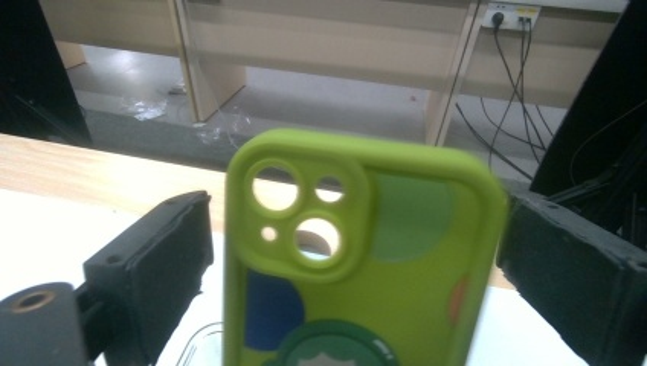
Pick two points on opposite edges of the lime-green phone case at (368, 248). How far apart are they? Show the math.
Actual size ≈ 6.7 cm
Opposite edges: (226, 246), (494, 250)
Size in the image = √((494 - 226)² + (250 - 246)²) = 268 px
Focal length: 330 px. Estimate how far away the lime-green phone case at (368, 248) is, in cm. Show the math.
Distance = focal length × actual size / size in the image = 330 × 6.7 / 268 = 8.2 cm
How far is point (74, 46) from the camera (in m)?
2.197
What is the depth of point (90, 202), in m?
0.297
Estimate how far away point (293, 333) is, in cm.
9.2
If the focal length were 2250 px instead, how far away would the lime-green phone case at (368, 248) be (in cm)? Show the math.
Distance = focal length × actual size / size in the image = 2250 × 6.7 / 268 = 56.2 cm
